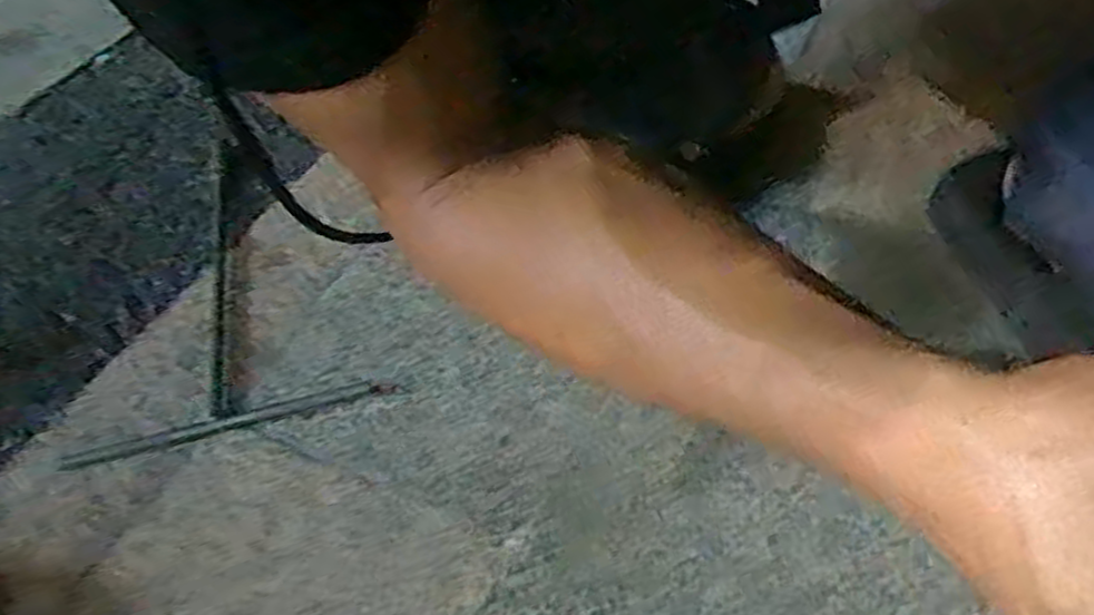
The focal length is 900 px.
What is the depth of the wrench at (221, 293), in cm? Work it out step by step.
Edge pixels: (57, 467), (394, 385)
Real size across the line of sight ≈ 24.4 cm
Apparent size = √((394 - 57)² + (467 - 385)²) = 347 px
Depth = focal length · real size / apparent size = 900 · 24.4 / 347 = 63.3 cm
